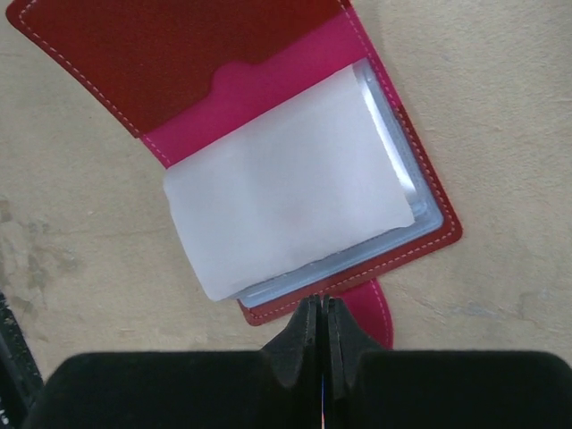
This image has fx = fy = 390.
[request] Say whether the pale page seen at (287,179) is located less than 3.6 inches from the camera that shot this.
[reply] nope
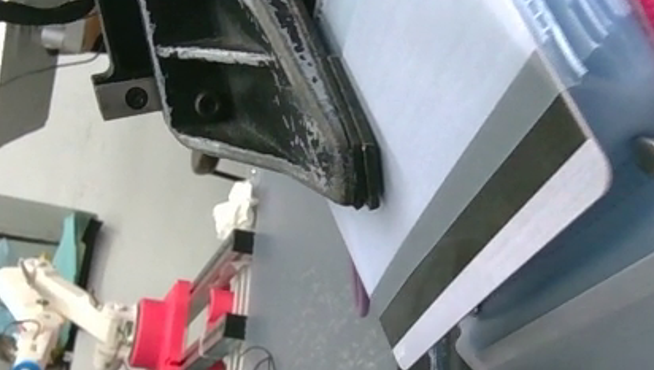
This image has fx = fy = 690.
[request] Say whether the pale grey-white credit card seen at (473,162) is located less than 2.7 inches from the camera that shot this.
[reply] nope
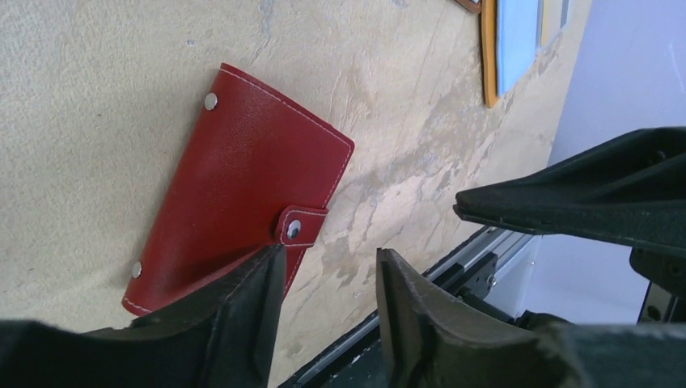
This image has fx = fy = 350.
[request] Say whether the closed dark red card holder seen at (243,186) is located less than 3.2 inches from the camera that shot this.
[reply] nope
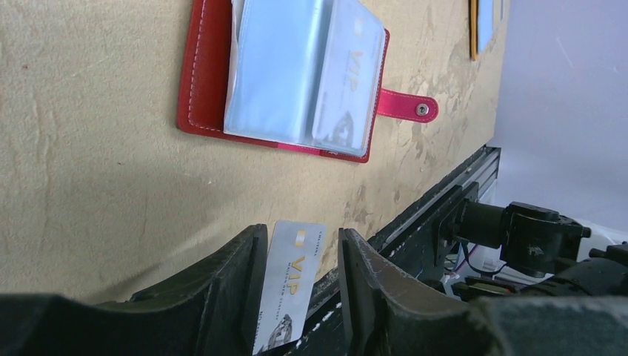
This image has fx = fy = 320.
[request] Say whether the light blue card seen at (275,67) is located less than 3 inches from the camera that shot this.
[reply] nope
